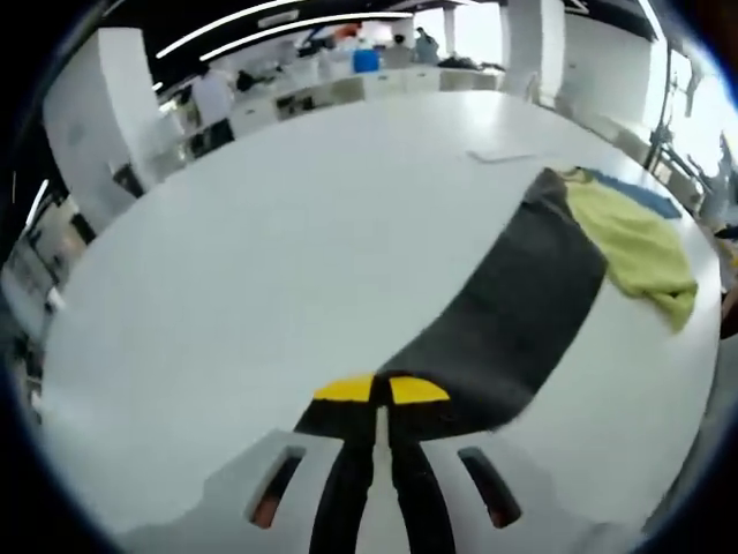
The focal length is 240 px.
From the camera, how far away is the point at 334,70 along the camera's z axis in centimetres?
157.8

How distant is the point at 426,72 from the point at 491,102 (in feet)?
5.361

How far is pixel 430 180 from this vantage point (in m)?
0.319

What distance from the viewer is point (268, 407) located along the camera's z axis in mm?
155

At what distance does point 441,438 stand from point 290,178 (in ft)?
1.337

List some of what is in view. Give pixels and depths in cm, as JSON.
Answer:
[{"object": "white table", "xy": [290, 266], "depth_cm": 24.4}, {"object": "dark grey sleeve", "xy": [519, 306], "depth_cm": 18.0}]

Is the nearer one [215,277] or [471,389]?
[471,389]

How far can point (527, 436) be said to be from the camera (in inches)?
4.73

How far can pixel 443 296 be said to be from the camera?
0.670 feet

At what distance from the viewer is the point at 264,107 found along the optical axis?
150.8 cm

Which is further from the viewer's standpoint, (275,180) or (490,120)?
(490,120)

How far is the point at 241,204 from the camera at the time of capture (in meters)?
0.343

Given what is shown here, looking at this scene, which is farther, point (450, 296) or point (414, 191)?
point (414, 191)

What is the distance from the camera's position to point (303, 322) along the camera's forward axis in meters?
0.201

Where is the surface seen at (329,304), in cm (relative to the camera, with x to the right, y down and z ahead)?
(-4.3, 2.8, 21.1)

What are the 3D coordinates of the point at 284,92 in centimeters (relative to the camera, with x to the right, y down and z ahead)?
(-77.4, -146.5, 150.6)

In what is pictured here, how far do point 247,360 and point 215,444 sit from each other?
0.087 meters

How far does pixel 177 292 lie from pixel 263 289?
0.149 m
